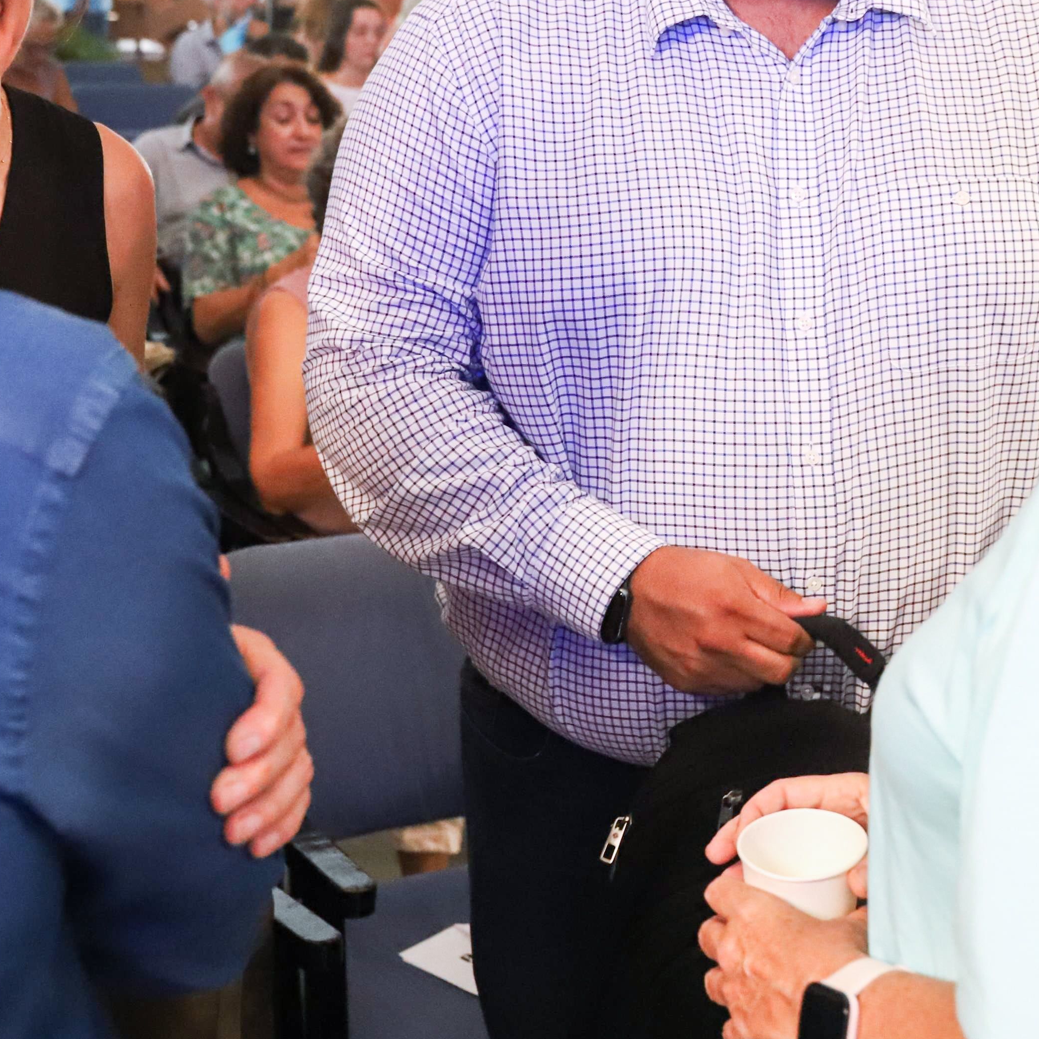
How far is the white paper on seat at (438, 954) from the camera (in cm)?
222.3
